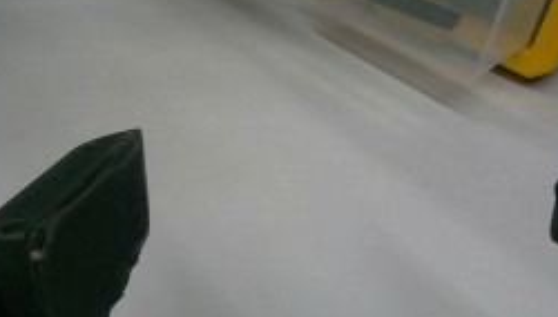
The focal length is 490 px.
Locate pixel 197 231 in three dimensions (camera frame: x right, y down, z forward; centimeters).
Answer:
(-3.1, 2.8, 19.2)

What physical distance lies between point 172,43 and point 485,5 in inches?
7.16

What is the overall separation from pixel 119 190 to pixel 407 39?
22.3 cm

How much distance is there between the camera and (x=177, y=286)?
0.172 metres

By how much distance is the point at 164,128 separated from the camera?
0.238 metres

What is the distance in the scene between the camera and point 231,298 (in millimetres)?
171

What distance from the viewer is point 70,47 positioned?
0.286 m

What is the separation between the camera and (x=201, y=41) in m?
0.306

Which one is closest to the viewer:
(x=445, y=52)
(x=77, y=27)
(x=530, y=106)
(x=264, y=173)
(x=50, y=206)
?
(x=50, y=206)

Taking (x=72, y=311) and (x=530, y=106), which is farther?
(x=530, y=106)

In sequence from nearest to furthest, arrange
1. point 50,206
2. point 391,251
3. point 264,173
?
1. point 50,206
2. point 391,251
3. point 264,173

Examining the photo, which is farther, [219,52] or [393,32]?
[219,52]

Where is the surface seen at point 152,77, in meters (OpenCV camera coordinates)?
(-0.070, -0.046, 0.271)

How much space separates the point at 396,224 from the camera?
20.2cm

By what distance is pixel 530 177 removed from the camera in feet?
0.762

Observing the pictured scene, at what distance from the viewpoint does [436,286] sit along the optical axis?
0.591ft

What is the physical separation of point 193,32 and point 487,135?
19.1 cm

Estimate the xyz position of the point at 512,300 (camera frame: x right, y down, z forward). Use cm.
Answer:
(8.6, 5.2, 17.8)

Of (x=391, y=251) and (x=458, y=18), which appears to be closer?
(x=391, y=251)

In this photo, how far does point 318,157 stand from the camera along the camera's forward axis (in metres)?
0.231

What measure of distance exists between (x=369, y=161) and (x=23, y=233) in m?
0.184

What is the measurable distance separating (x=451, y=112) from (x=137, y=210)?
0.221 meters

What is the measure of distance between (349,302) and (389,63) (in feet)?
0.589
